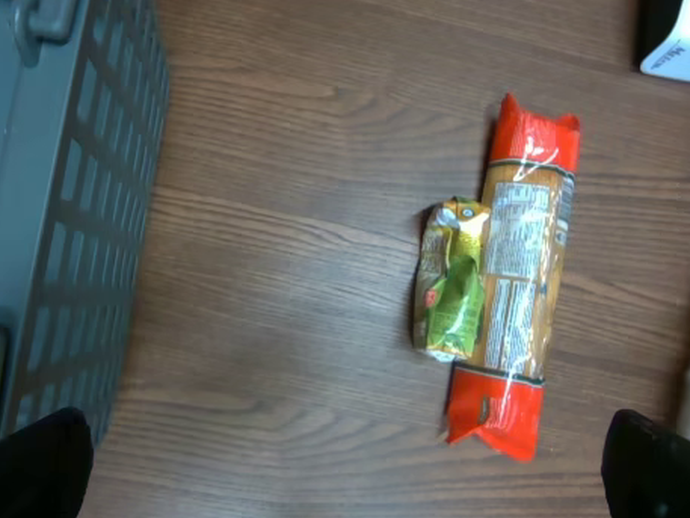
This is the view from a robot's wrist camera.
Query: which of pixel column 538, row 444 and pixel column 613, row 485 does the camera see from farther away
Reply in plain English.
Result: Pixel column 538, row 444 is the more distant one.
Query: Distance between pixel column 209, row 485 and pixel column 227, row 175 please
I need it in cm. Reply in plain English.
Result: Around 26.4 cm.
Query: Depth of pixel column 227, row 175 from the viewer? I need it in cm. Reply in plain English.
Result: Pixel column 227, row 175 sits about 43.1 cm away.
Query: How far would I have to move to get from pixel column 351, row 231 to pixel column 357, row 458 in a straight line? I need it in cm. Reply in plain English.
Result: ~19.7 cm
